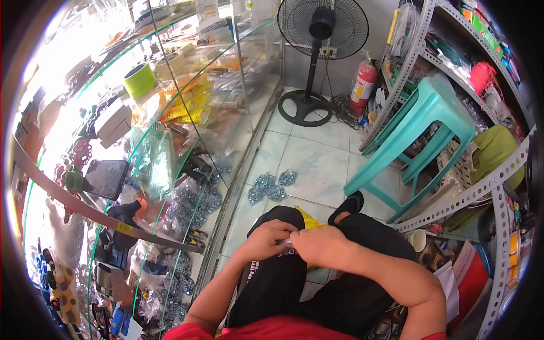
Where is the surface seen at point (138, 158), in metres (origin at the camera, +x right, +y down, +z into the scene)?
(-0.397, -0.042, 0.380)

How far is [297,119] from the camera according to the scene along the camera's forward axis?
118.2 centimetres

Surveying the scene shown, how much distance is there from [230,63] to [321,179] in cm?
78.2

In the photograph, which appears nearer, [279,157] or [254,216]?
[254,216]

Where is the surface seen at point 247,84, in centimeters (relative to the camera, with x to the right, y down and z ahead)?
(-15.3, -45.5, 80.6)

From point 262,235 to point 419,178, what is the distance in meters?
1.126

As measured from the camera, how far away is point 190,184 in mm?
644

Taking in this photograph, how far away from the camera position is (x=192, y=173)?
1.924 ft

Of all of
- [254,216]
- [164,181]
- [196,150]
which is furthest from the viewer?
[254,216]

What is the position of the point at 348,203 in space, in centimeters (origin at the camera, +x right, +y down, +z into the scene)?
(36.9, 15.8, 83.6)

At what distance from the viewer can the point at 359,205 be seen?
845 mm

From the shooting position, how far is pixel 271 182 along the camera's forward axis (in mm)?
923

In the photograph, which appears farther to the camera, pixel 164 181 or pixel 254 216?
pixel 254 216

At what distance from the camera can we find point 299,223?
50.2cm

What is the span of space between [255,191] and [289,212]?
0.402 meters

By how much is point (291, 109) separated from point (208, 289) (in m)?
1.197

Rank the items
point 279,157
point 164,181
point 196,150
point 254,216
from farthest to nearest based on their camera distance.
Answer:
point 279,157 → point 254,216 → point 196,150 → point 164,181

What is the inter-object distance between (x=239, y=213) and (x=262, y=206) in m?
0.120

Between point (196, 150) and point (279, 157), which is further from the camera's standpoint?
point (279, 157)

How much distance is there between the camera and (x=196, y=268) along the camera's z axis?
575 millimetres

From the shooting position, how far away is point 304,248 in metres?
0.316

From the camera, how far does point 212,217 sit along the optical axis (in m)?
0.696

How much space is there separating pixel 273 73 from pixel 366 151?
32.35 inches
